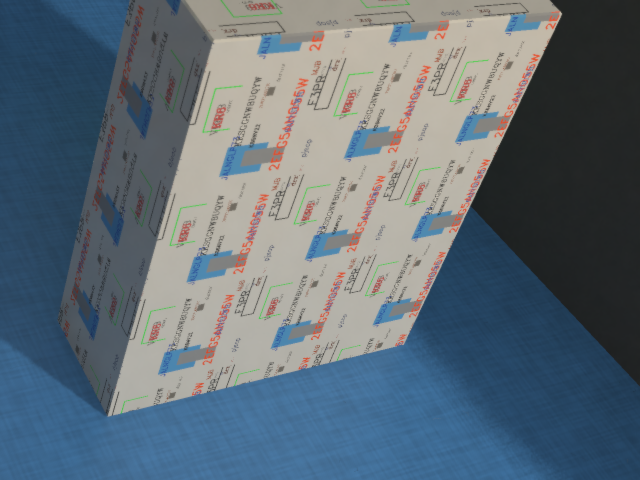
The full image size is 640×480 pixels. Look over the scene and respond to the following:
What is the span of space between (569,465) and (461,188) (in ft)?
0.497

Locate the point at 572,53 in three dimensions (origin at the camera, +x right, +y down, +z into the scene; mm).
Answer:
(130, -96, 689)

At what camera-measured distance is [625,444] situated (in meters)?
0.666

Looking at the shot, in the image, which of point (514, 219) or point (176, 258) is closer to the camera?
point (176, 258)

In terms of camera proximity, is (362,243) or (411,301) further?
(411,301)

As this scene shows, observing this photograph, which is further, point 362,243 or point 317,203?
point 362,243

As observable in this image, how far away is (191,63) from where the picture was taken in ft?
1.545

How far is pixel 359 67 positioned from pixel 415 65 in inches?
1.08

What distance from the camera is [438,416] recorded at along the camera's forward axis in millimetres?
643

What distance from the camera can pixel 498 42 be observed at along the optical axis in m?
0.535

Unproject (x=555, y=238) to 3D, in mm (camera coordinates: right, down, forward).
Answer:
(128, -1, 726)

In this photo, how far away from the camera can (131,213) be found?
532 mm

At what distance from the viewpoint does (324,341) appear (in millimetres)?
631

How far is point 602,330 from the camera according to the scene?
71.3cm

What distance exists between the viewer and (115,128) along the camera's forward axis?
53.2 cm

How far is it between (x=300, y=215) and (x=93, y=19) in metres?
0.309

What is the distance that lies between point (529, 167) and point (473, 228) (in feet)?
0.171

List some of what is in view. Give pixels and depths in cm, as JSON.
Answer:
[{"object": "box", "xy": [282, 182], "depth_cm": 53.0}]
